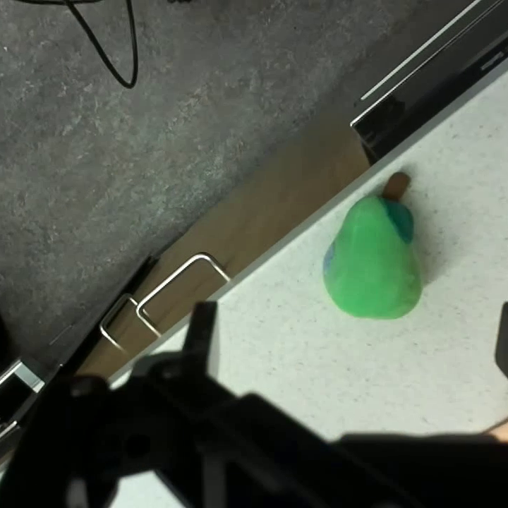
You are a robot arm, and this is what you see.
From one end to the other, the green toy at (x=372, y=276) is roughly 0.07 m.
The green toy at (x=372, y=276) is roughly 0.05 m across.
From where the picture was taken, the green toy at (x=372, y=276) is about 0.31 m away.
